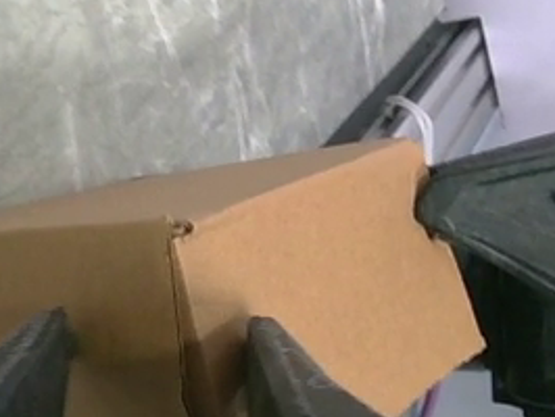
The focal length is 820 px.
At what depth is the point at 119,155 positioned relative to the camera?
27.4cm

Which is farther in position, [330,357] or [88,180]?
[88,180]

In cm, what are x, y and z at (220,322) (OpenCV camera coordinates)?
(-1.0, 2.0, 14.3)

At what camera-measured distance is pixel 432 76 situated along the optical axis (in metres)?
0.541

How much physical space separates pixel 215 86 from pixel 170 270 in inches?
7.76

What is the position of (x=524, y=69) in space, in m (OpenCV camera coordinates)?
(0.180, -0.102, 0.628)

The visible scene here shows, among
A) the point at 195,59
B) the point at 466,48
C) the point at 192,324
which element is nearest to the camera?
the point at 192,324

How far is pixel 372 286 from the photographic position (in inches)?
7.48

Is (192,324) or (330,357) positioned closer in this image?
(192,324)

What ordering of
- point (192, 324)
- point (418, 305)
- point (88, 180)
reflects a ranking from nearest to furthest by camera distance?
1. point (192, 324)
2. point (418, 305)
3. point (88, 180)

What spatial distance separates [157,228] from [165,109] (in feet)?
0.541

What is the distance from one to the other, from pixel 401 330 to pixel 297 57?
215mm

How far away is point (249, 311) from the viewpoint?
0.495 feet

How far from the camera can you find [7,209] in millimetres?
226

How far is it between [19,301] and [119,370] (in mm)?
27

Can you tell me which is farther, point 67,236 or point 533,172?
point 533,172

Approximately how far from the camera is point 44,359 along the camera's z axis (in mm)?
119

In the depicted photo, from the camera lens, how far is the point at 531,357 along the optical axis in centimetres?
33.1

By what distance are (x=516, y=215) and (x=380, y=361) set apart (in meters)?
0.059

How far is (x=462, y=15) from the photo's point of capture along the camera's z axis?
61.8cm

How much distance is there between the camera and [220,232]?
14.7 cm

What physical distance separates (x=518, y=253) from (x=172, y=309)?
115 millimetres

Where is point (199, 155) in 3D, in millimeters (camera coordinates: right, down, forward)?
(-31, -20, 313)
